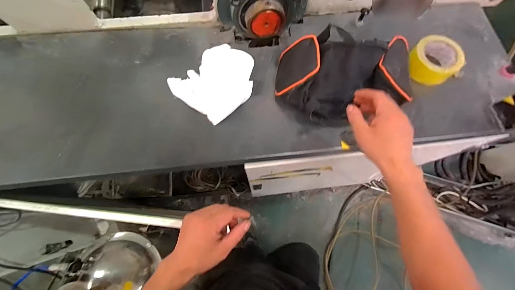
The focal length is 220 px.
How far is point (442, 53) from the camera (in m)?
0.531
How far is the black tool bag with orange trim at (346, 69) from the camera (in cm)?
51.7
